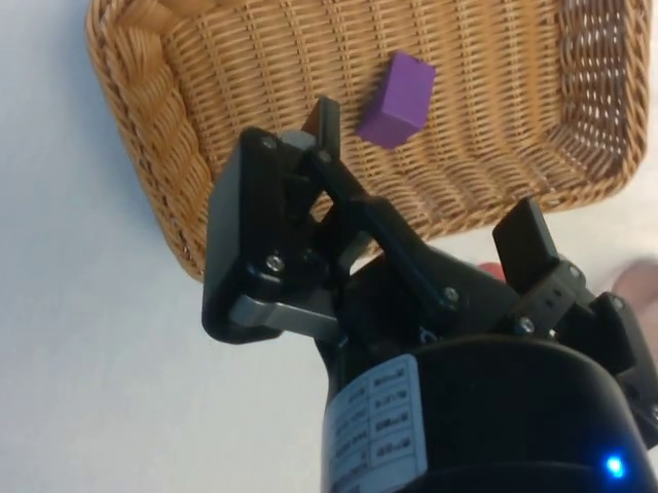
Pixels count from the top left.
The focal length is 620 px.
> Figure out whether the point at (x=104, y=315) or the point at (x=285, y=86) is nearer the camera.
The point at (x=285, y=86).
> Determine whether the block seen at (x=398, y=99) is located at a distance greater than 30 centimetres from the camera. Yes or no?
Yes.
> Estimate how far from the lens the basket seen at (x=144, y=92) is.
About 35.5 centimetres.
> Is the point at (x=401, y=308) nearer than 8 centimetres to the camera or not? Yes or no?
No.
